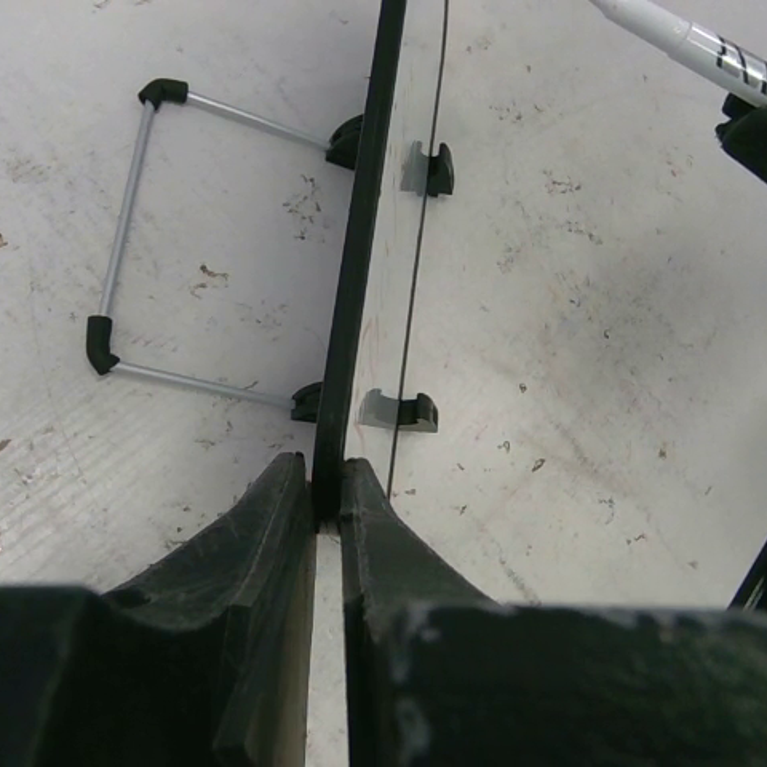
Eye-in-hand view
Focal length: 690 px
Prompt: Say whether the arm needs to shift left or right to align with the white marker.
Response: Right

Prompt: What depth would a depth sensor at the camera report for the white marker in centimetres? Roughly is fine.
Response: Roughly 18 cm

